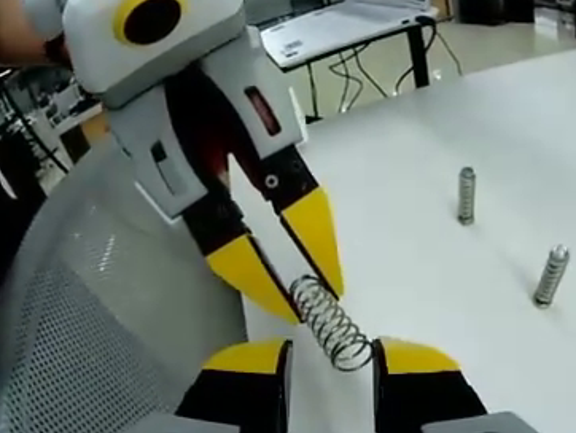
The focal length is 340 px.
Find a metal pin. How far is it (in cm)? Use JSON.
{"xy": [557, 260], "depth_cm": 18.1}
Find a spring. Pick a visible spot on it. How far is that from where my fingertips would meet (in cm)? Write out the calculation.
Where the fingertips would meet: at (334, 348), depth ≈ 12.5 cm
Spring: at (341, 330), depth ≈ 12.4 cm
Forward = object depth - fingertip depth = 12.4 - 12.5 = -0.1 cm
Right of the fingertips ≈ 0.3 cm
Down from the fingertips ≈ -0.9 cm
Straight-line distance = sqrt(forward^2 + right^2 + down^2) = sqrt((-0.1)^2 + 0.3^2 + (-0.9)^2) = 1.0 cm
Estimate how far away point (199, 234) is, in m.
0.134
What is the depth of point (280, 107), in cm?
14.5
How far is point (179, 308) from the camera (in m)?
0.308
